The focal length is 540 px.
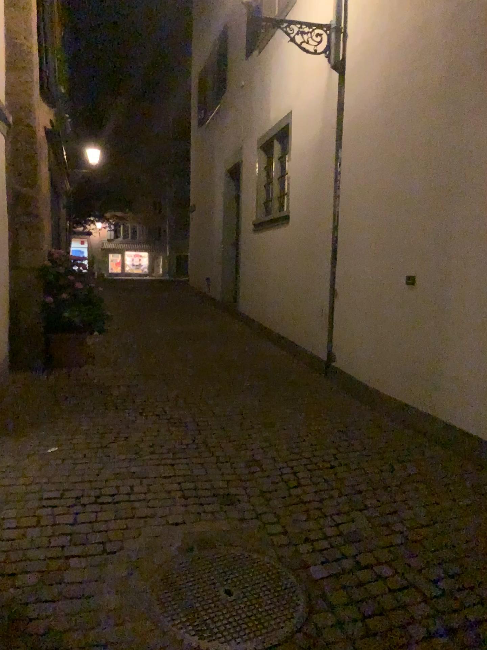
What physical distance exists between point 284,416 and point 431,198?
2185mm

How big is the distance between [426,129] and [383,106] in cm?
58

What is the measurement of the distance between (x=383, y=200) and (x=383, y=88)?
3.14 ft

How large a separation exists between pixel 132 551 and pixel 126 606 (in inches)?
15.7

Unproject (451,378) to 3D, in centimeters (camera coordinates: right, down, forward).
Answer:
(154, 44, 398)

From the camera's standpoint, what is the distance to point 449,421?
13.2 ft

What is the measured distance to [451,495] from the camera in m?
3.28

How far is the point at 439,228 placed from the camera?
13.5 ft

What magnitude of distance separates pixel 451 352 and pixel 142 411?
2637 mm

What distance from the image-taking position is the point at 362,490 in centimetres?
340

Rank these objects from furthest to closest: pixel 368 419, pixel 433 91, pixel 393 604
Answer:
pixel 368 419
pixel 433 91
pixel 393 604

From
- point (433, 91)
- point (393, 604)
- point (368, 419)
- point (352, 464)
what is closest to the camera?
point (393, 604)

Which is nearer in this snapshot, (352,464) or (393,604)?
(393,604)

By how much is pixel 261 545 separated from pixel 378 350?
247cm

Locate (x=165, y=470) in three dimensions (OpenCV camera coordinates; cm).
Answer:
(-53, 103, 366)

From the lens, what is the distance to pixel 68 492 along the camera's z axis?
3.25m

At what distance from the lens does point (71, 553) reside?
2.65m

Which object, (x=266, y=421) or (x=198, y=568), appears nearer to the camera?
(x=198, y=568)

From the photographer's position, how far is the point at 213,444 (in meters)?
4.16

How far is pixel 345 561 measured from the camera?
2711mm

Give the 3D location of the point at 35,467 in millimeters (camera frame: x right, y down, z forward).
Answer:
(-1361, 981, 3555)

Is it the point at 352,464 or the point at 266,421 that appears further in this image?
the point at 266,421

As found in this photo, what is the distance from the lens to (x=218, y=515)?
3.11 metres
